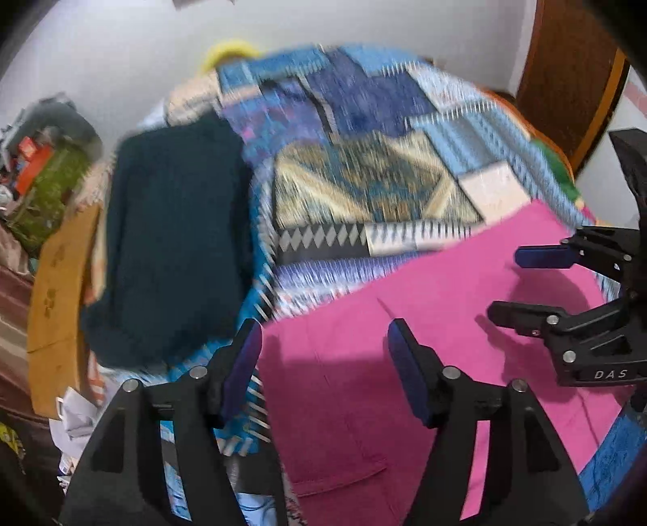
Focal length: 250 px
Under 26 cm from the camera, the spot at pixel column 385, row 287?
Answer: yes
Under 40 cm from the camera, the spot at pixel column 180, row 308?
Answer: yes
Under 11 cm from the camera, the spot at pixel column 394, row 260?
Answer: no
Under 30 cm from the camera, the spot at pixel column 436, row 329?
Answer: yes
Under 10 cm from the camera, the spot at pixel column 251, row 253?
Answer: no
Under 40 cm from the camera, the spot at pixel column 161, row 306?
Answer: yes
